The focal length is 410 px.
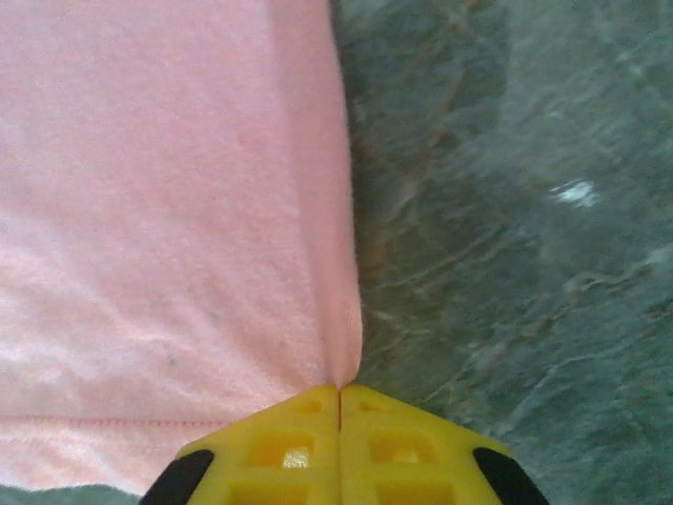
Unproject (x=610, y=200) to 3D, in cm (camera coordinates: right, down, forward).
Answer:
(4.6, -0.8, 7.0)

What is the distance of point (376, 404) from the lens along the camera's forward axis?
0.080 metres

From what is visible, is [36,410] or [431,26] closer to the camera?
[431,26]

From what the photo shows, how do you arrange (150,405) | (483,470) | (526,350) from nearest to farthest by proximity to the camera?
1. (483,470)
2. (526,350)
3. (150,405)

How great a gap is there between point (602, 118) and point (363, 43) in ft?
0.133

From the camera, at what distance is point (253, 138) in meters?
0.075

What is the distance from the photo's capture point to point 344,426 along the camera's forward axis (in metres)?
0.070

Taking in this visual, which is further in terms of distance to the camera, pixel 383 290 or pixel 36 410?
pixel 36 410

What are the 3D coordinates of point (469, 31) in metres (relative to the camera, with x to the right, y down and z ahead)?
(0.020, -0.034, 0.064)

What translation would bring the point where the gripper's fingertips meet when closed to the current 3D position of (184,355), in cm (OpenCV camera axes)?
(-3.7, -1.0, 0.3)

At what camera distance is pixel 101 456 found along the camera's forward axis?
110 millimetres

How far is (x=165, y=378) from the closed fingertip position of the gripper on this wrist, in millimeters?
44

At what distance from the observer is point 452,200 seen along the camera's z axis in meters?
0.074

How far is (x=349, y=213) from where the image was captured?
78 millimetres

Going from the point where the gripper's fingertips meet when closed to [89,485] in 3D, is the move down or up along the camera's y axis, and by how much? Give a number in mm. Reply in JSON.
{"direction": "down", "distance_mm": 32}

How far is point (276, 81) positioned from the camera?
70 millimetres

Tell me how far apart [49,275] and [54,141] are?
0.103 feet

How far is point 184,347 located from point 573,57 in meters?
0.095

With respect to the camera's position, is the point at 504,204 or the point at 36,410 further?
the point at 36,410

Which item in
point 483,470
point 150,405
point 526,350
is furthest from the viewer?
point 150,405

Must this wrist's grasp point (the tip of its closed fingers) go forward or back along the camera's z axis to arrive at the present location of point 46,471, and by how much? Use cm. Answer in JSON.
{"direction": "forward", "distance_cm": 2.0}

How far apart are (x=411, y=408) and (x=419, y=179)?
4.3 centimetres

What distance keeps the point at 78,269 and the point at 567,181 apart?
101 millimetres

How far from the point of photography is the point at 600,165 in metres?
0.068

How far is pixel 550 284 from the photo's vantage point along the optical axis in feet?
0.253

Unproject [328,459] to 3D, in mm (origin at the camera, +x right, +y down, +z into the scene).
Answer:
(-2, 31, 61)
